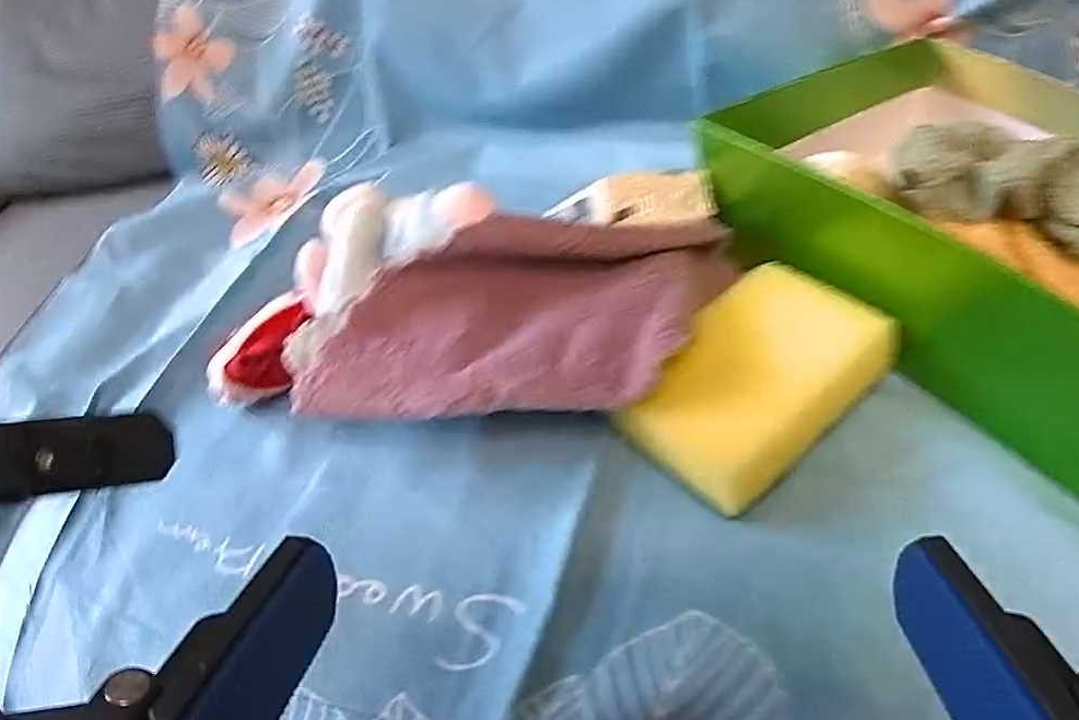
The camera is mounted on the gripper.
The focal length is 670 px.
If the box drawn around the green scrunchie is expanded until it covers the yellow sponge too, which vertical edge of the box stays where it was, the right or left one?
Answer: right
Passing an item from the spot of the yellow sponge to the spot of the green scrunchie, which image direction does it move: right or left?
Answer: right
